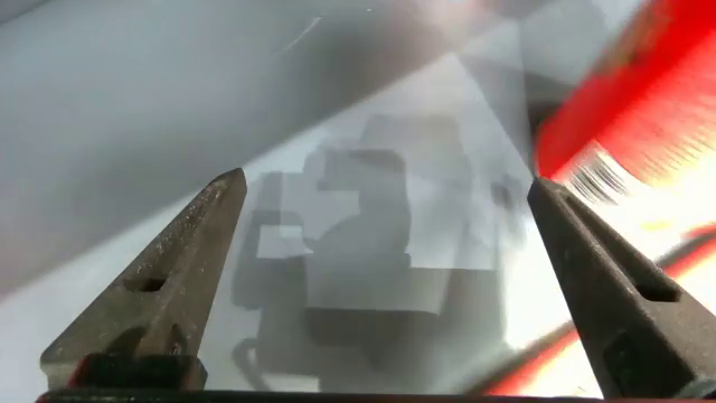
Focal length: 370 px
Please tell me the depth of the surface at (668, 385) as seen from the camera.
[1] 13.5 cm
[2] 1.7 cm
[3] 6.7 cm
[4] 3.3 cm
3

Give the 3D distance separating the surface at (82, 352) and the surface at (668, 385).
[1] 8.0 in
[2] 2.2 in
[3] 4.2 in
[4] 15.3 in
3

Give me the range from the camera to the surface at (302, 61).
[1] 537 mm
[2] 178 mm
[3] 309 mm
2

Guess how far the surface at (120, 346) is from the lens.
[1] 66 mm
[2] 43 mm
1

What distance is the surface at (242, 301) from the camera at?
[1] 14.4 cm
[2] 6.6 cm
1

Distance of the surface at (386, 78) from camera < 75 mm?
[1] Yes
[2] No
2

